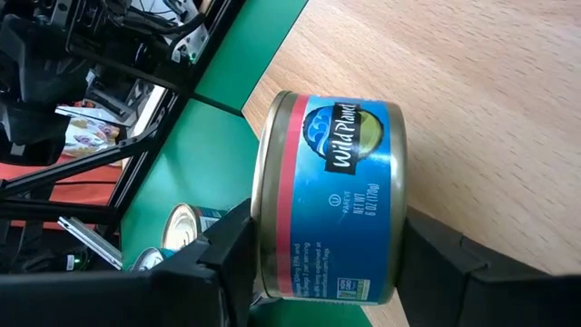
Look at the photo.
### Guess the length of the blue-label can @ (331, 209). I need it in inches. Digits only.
2.6

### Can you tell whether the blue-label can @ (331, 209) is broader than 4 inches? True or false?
false

